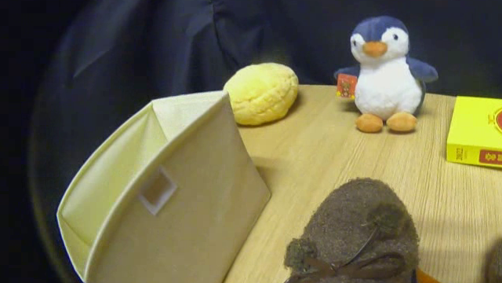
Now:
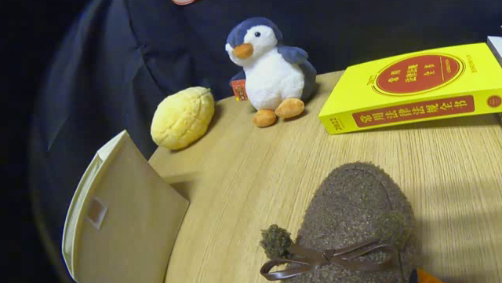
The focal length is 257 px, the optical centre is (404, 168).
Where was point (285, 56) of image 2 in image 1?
[412, 69]
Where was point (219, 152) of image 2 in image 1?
[307, 145]
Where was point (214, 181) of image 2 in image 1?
[308, 176]
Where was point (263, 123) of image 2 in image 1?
[367, 128]
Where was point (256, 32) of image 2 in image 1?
[395, 34]
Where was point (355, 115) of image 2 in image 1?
[482, 152]
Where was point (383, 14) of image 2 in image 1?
[492, 51]
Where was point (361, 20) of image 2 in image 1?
[469, 51]
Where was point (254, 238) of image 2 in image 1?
hidden
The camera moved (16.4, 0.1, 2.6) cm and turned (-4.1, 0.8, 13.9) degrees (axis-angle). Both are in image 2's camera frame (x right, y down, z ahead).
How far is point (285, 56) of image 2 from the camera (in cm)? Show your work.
Same point in image 1: (412, 69)
Lens distortion: too large to triangulate
Estimated depth ≈ 36.4 cm
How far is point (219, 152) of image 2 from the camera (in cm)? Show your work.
Same point in image 1: (307, 145)
Lens distortion: too large to triangulate
Estimated depth ≈ 39.5 cm
